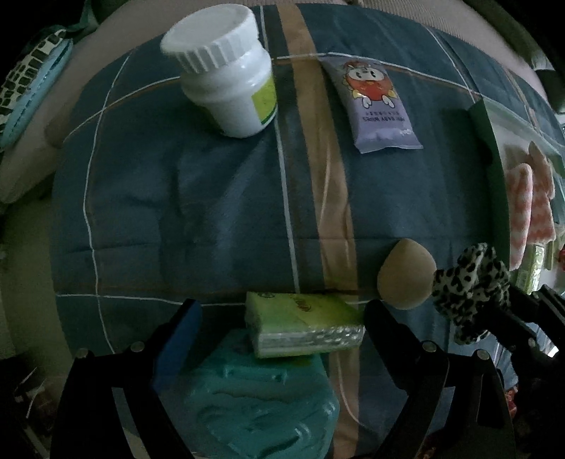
- Find the distance between the surface at (118, 206) and the camera.
- It's about 15.4 cm away.
- Depth order question: does the surface at (373, 123) come after the surface at (119, 174) going away from the camera? (Y/N)
- N
- Checking: how far is the surface at (352, 195) from my camera right now?
- Looks like 14.7 cm.
